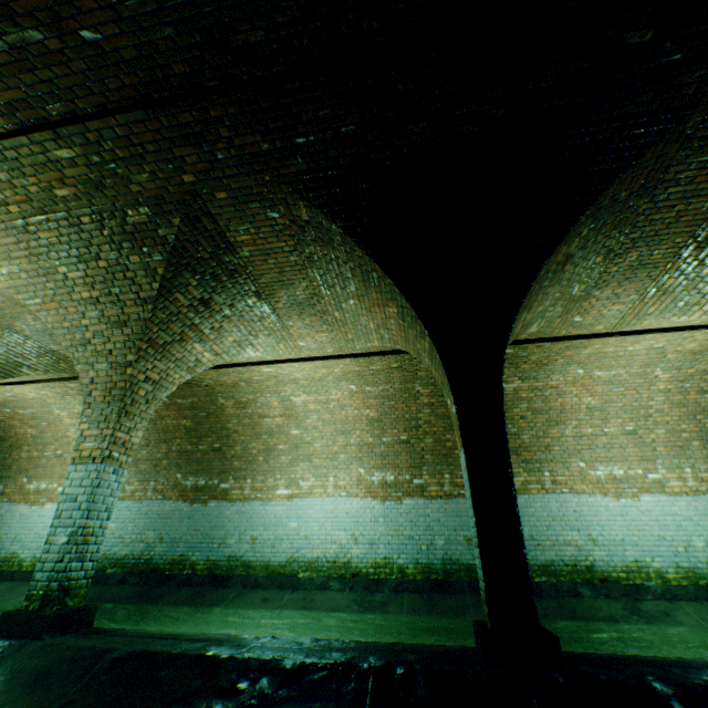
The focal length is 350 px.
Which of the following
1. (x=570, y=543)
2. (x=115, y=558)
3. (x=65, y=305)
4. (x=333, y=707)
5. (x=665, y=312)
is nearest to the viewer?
(x=333, y=707)

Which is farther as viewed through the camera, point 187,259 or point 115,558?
point 115,558

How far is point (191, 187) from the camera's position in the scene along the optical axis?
3787 millimetres

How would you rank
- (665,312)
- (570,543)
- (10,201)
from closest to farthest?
(10,201), (665,312), (570,543)

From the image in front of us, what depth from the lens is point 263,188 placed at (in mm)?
3926

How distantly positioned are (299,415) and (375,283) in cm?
534

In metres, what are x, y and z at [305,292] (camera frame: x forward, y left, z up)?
(5.56, 0.76, 0.96)

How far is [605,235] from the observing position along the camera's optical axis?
14.4 ft

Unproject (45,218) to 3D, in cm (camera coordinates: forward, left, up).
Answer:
(427, 372, 164)

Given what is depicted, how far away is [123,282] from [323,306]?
283cm

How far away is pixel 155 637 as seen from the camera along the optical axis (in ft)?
12.5

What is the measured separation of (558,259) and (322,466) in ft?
22.9

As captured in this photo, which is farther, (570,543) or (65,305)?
(570,543)

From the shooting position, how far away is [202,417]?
9.47 metres

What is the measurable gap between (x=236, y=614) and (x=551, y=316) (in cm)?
802

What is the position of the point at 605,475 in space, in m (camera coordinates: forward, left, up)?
(7.80, -5.54, -2.67)

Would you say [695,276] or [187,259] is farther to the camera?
[695,276]

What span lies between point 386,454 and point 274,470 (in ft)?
9.62

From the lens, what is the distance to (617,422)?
7.95m

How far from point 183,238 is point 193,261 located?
38 centimetres

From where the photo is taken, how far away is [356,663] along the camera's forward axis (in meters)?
3.04

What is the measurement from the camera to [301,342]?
6.95m

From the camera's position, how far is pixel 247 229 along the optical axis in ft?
14.6
